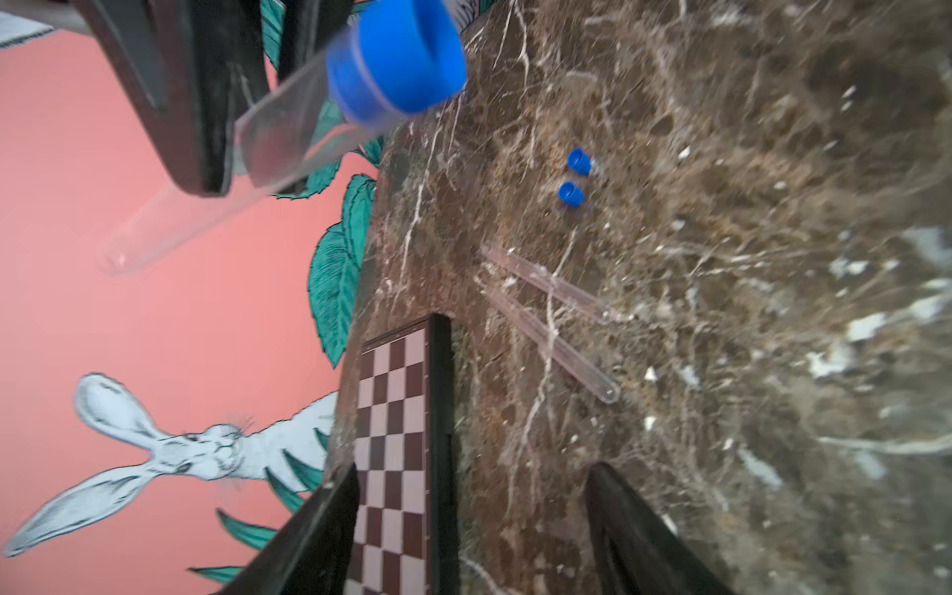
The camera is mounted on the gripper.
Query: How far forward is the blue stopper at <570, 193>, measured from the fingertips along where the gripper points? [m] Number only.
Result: 0.227
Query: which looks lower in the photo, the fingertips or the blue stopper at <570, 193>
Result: The fingertips
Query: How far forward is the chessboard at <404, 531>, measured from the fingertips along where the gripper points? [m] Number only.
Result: 0.117
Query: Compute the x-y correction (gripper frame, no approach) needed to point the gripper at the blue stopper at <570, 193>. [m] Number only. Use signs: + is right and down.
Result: (0.088, -0.027)
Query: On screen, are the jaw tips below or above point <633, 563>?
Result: Above
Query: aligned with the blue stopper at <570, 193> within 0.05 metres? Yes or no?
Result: No
